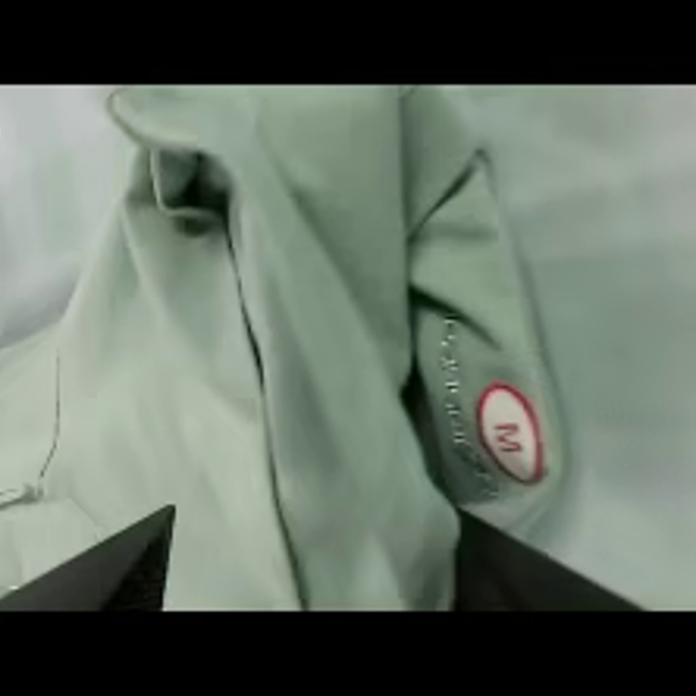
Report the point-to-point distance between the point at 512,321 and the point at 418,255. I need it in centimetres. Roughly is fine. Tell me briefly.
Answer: roughly 3 cm
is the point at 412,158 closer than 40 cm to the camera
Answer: Yes
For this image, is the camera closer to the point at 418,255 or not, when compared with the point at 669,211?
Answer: No
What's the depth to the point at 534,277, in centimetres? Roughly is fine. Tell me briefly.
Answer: 17 cm or so.
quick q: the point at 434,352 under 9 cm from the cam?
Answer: No
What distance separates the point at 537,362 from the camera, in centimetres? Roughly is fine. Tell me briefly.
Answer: 17 cm from the camera.
